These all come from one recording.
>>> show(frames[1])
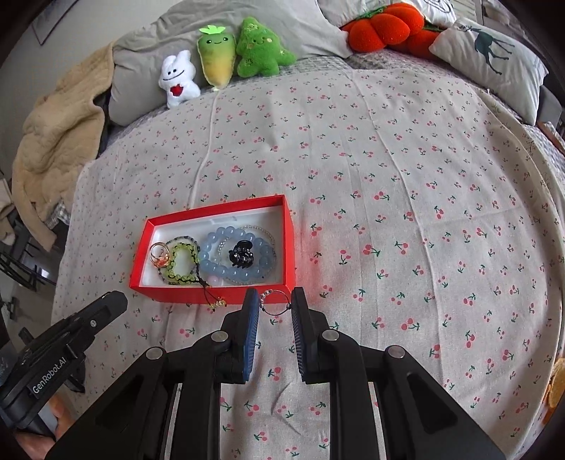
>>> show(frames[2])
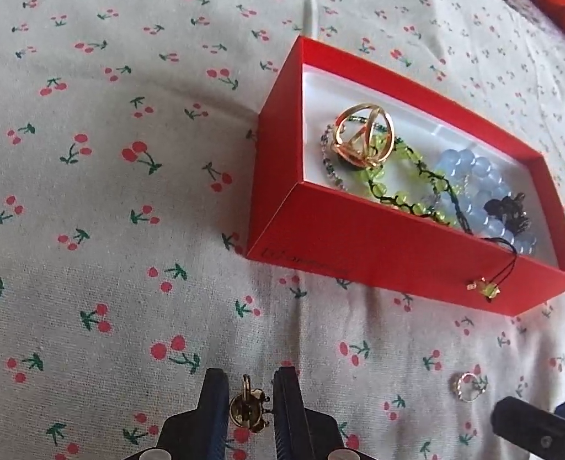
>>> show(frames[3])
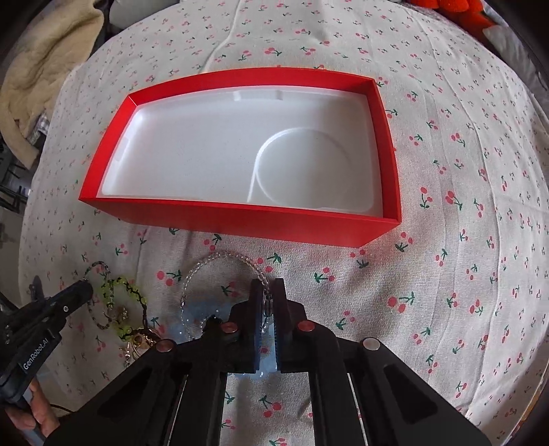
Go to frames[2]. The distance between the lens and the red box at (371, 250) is 16.6 cm.
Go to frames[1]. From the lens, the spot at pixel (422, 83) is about 28.1 cm away.
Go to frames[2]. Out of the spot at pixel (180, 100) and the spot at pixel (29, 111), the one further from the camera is the spot at pixel (180, 100).
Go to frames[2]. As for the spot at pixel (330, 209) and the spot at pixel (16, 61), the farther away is the spot at pixel (16, 61).
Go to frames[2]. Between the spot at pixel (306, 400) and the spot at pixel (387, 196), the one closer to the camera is the spot at pixel (306, 400).
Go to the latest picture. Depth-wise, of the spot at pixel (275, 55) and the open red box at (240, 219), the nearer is the open red box at (240, 219).
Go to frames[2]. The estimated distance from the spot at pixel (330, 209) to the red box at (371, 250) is 3.4 cm.
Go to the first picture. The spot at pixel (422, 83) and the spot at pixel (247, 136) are 38.1 cm apart.
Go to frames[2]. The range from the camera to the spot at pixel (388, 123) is 17.6 cm.
